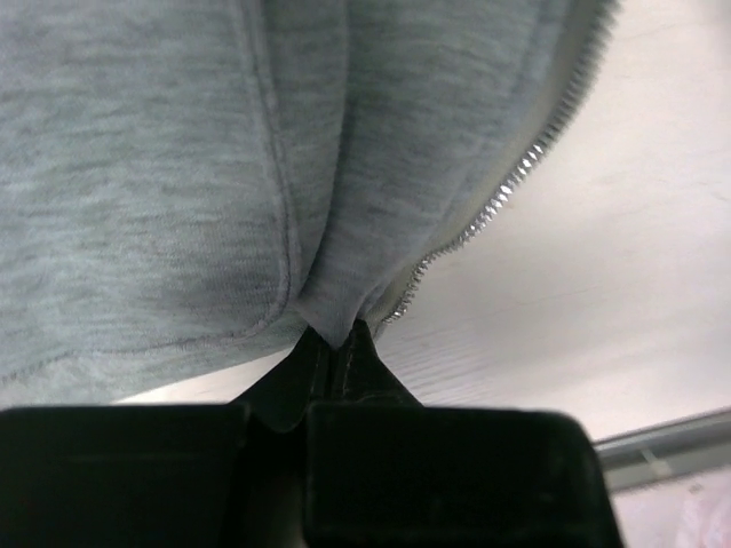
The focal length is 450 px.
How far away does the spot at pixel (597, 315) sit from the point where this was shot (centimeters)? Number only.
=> 16.3
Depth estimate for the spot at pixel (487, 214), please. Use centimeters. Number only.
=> 13.3
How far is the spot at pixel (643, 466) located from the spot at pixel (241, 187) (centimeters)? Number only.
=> 23.6
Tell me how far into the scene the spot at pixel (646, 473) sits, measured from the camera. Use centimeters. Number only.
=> 22.8
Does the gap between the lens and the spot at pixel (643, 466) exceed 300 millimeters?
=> nope
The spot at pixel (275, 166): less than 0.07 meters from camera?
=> nope
